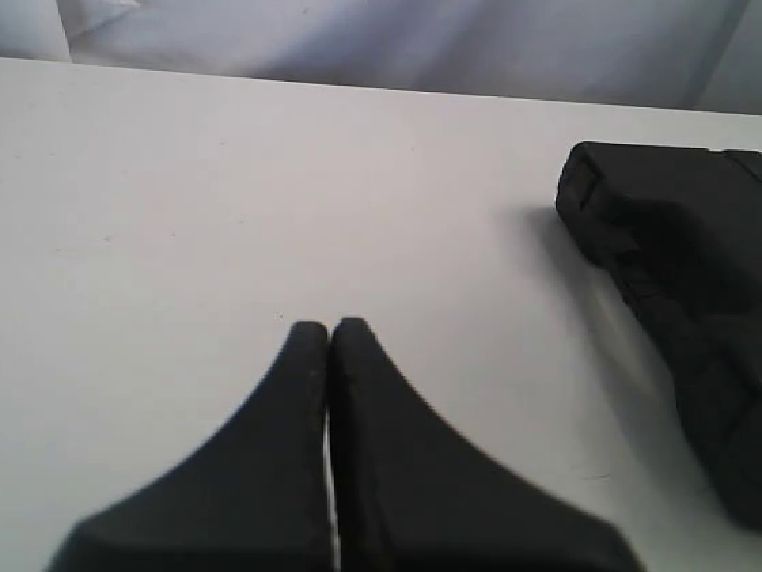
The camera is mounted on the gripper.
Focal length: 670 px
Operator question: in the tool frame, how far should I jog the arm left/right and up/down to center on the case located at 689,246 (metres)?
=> The sideways and vertical offset from the gripper's axis to the case located at 689,246 is 0.211m to the right and 0.083m down.
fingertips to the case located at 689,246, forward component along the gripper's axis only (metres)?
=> 0.262m along the approach axis.
